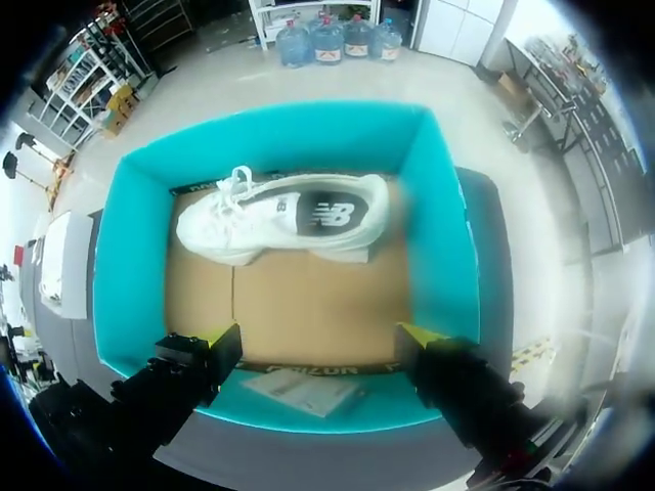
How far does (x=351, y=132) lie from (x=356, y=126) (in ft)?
0.038

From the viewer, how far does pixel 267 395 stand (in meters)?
0.168

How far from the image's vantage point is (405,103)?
17.1cm

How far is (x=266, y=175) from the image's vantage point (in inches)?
12.06

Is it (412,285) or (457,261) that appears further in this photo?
(412,285)

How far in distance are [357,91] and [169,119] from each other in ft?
5.830

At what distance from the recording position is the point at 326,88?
1345mm

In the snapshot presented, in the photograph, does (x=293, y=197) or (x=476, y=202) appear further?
(x=476, y=202)

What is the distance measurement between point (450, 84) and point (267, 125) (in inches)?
88.30

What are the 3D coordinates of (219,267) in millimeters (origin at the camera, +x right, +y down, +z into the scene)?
(-152, 29, 300)

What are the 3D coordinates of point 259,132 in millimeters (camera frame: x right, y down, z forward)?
(-68, -130, 211)

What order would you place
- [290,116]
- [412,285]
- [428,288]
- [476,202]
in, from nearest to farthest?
[290,116] → [428,288] → [412,285] → [476,202]

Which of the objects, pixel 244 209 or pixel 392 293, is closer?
pixel 244 209

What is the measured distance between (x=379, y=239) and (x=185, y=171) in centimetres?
30.5

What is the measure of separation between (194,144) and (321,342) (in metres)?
0.305

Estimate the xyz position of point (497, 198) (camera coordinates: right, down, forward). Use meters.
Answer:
(0.341, -0.094, 0.303)

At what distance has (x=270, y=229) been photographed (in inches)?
8.37

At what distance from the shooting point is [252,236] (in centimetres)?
21.9

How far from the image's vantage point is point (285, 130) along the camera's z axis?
21.1 centimetres

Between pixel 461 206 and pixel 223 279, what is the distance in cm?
30.9

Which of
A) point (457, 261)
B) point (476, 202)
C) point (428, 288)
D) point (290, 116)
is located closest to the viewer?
point (457, 261)

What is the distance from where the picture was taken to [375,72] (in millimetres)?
1374

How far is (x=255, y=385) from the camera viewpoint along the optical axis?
0.189 meters
